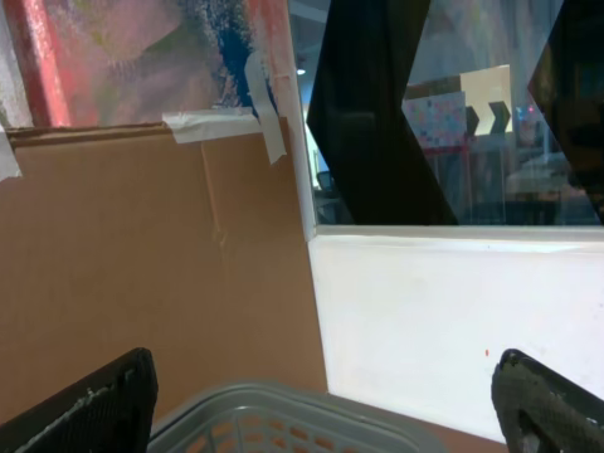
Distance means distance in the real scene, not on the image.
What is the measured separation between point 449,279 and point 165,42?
0.588 metres

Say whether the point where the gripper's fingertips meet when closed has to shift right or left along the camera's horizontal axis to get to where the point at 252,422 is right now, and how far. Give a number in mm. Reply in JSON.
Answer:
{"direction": "left", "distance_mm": 63}

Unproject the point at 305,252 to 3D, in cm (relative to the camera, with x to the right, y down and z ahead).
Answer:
(0.8, 5.4, 85.8)

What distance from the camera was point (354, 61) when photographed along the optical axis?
2.506 ft

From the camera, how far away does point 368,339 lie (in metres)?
0.836

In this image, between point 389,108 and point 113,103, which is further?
point 389,108

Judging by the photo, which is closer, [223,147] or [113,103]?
[113,103]

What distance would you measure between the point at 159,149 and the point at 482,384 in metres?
0.659

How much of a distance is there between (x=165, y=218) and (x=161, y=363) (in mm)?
206

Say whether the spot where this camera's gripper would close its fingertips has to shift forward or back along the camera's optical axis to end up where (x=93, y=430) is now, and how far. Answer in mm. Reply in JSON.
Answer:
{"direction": "back", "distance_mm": 20}

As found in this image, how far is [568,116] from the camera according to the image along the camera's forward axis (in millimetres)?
579

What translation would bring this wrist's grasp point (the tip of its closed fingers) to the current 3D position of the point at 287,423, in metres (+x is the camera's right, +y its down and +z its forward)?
(-0.020, 0.192, 0.372)

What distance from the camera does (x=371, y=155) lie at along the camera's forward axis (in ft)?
2.580

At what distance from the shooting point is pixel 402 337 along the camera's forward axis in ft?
2.571

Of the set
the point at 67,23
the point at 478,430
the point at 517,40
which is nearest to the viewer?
the point at 67,23

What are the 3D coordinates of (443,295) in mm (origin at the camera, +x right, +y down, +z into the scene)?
(251, 122, 713)

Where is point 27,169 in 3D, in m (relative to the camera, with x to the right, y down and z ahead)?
(-0.300, -0.063, 0.458)

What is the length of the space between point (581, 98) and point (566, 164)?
0.310ft

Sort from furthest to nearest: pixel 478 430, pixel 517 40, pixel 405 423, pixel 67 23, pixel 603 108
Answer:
pixel 478 430 > pixel 517 40 > pixel 603 108 > pixel 67 23 > pixel 405 423

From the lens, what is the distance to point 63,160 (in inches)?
19.17

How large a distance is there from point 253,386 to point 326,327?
0.423 m

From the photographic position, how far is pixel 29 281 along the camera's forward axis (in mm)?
460

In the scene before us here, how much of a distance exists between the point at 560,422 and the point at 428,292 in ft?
2.272

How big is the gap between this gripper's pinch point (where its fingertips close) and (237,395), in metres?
0.439

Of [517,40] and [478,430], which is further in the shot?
[478,430]

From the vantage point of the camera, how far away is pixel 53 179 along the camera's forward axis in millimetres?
478

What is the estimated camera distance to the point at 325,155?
0.851 metres
